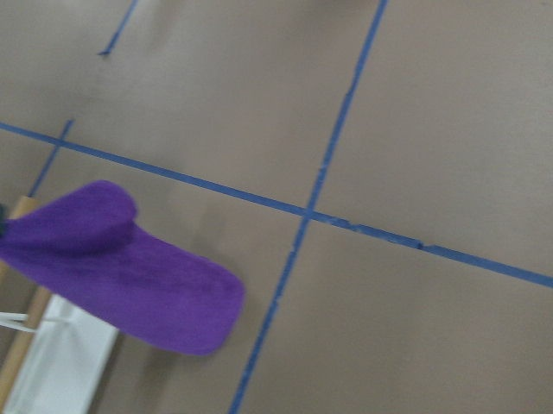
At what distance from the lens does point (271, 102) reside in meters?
0.523

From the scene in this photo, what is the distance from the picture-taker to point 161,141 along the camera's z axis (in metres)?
0.550

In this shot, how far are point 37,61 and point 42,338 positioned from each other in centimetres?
45.6

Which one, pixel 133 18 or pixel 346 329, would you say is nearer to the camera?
pixel 346 329

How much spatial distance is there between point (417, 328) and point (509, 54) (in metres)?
0.329

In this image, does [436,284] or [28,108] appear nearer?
[436,284]

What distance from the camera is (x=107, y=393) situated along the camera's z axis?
45.7 cm

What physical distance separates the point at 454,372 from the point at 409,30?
40.0cm

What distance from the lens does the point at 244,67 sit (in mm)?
552

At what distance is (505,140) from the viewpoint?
1.414 ft

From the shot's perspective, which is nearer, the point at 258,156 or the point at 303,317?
the point at 303,317

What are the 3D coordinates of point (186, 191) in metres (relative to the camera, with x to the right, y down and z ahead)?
(-0.118, -0.019, 0.514)

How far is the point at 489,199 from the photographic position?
41.7cm

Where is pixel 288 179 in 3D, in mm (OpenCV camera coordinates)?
(13, -31, 483)

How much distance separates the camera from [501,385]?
364mm

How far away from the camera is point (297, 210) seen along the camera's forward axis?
468 millimetres

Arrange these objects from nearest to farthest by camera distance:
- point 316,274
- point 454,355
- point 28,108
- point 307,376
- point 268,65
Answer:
1. point 454,355
2. point 307,376
3. point 316,274
4. point 268,65
5. point 28,108

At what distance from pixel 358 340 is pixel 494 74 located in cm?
33.6

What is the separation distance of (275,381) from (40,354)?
0.301 meters

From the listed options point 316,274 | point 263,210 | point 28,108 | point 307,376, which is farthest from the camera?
point 28,108

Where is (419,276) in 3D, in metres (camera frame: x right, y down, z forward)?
(0.146, 0.073, 0.411)

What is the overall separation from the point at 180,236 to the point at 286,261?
0.140 m

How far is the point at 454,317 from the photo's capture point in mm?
391
